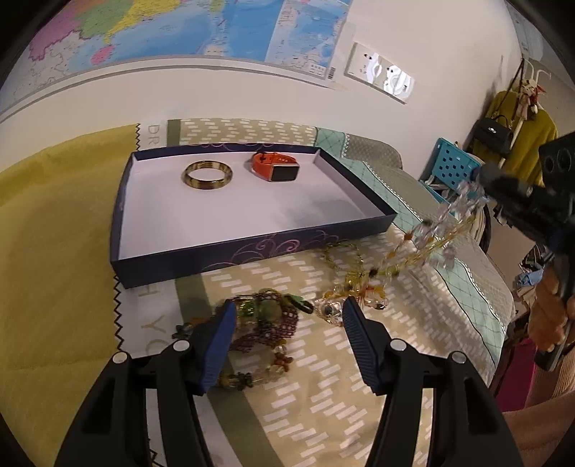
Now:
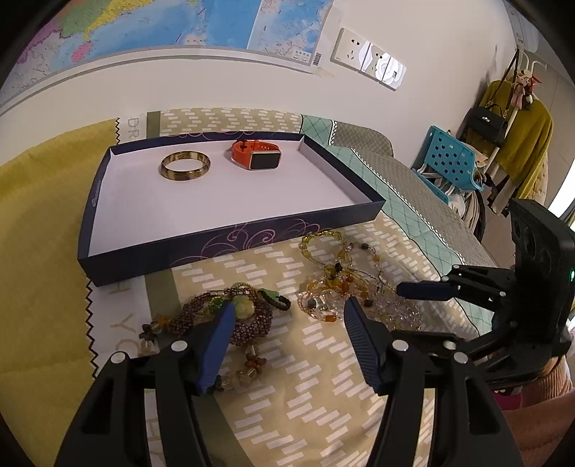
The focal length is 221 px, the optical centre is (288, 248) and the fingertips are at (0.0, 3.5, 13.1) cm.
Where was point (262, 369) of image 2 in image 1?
[289, 367]
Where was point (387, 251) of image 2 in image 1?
[398, 261]
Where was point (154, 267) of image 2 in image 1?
[184, 271]
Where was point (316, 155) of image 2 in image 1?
[331, 168]
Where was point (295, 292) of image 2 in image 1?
[314, 299]
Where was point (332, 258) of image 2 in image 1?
[349, 267]
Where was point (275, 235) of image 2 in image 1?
[298, 245]
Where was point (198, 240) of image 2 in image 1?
[229, 248]
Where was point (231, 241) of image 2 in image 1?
[260, 250]
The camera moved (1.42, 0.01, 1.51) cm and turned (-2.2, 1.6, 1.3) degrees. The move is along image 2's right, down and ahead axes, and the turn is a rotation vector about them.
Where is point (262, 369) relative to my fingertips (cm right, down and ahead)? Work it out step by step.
In image 1: (289, 367)
Lens distortion: too large to triangulate
Depth by eye ≈ 12.1 cm
Right of the camera ≈ -1.6 cm
Down from the camera ≈ 7.5 cm
From the fingertips = (right, down, depth) − fingertips = (-1.6, 7.5, 12.1) − (0.0, 3.5, 13.1) = (-1.6, 4.0, -1.0) cm
Between the fingers? no
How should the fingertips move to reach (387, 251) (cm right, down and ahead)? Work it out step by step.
In image 1: (398, 261)
Lens distortion: small
With the camera's turn undone = (398, 261) rotated by (2.2, -1.6, -1.3) degrees = (390, 250)
Shift in x = 390 − 387 = 3 px, too small to triangulate
Depth by eye ≈ 23.1 cm
Right of the camera ≈ 11.2 cm
Down from the camera ≈ 0.4 cm
From the fingertips = (right, down, depth) − fingertips = (11.2, 0.4, 23.1) − (0.0, 3.5, 13.1) = (11.2, -3.1, 10.0) cm
Between the fingers? no
